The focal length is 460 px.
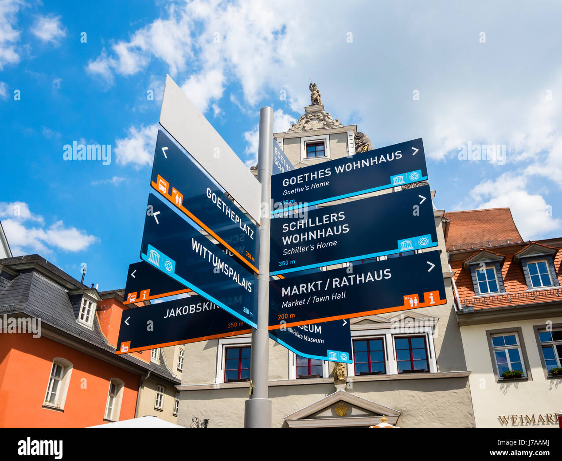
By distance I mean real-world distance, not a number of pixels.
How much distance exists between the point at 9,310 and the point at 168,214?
1443 centimetres

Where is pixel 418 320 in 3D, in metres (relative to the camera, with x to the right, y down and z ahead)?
(4.11, 2.69, 13.76)

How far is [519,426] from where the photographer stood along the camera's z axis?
38.0ft

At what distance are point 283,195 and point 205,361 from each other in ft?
36.2

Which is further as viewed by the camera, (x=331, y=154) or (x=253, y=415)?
(x=331, y=154)

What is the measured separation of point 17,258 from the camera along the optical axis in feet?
60.7

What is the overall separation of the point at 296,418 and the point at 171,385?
12831 millimetres

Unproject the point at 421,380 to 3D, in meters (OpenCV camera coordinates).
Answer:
(3.90, 4.16, 12.73)

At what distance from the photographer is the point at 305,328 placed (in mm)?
4414

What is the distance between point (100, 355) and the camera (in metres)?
18.0

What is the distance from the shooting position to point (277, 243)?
4.42 metres

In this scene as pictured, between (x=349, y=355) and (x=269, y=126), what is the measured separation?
247 cm

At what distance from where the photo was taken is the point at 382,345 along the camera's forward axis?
44.7 feet

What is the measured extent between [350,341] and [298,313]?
78 centimetres

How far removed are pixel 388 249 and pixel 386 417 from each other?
9783mm

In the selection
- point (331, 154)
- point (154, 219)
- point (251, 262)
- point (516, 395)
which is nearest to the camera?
point (154, 219)

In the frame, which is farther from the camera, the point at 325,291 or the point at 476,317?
the point at 476,317

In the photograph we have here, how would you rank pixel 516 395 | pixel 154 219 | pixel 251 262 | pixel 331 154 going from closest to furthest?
pixel 154 219, pixel 251 262, pixel 516 395, pixel 331 154

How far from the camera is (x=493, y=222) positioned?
2031 centimetres

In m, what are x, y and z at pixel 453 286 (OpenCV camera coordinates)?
(5.47, 1.79, 14.61)

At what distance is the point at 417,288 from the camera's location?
12.9 ft

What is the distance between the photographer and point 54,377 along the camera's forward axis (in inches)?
622
